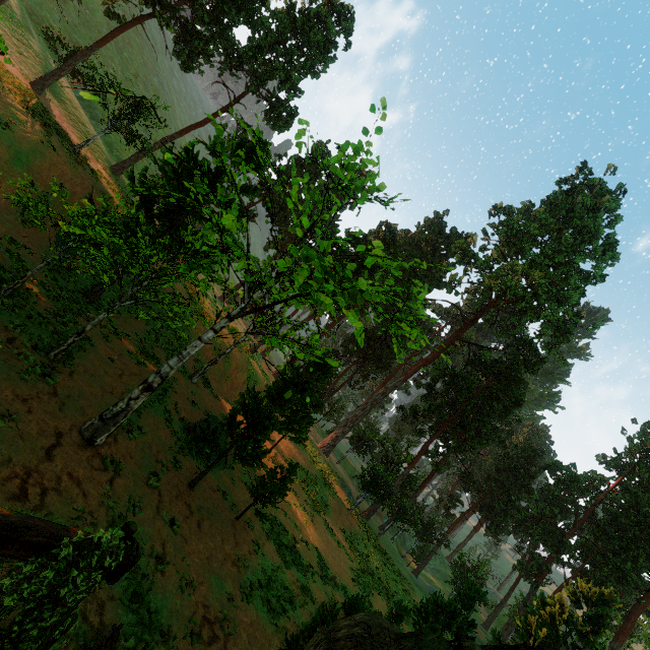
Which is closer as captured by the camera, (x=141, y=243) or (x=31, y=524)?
(x=31, y=524)

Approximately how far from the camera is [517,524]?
1762 inches

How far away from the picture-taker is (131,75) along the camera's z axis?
169ft

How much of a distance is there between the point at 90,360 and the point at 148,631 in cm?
1041

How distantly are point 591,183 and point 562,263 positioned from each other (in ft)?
54.6

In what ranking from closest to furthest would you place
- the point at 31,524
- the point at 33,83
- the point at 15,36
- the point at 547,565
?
the point at 31,524, the point at 33,83, the point at 15,36, the point at 547,565

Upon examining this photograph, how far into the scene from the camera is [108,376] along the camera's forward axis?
47.3 feet

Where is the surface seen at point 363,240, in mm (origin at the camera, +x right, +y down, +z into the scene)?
(4977, -11082, 42469)

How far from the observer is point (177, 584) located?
9.86m

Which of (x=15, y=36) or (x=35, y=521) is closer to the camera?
(x=35, y=521)

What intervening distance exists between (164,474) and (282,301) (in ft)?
27.0

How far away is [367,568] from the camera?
25750 mm

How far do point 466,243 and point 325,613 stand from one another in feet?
132

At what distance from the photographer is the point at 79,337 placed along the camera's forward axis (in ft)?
40.1

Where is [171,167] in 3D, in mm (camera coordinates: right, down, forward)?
(-8204, -8420, 17328)

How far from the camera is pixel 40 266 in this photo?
12.8m

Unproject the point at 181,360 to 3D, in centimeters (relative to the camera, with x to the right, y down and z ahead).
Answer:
(-496, 121, 1121)

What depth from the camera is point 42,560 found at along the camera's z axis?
3.49m

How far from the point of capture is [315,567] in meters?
18.5

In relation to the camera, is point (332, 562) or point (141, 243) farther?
point (332, 562)

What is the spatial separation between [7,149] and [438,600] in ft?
109

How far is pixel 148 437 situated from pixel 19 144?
60.4 feet

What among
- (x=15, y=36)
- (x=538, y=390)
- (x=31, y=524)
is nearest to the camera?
(x=31, y=524)
